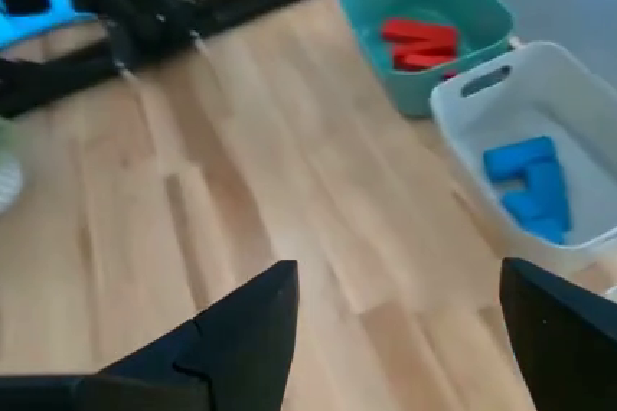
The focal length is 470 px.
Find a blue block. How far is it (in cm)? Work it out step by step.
Position in the image: (506, 159)
Opposite edges: (484, 168), (554, 150)
Size in the image = sqrt((554 - 484)^2 + (168 - 150)^2) = 72 px
True size: about 6.5 cm
Depth = focal length * true size / size in the image = 470 * 6.5 / 72 = 42.4 cm
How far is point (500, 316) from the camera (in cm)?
39.1
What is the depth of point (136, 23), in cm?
60.9
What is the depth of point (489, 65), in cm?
44.2
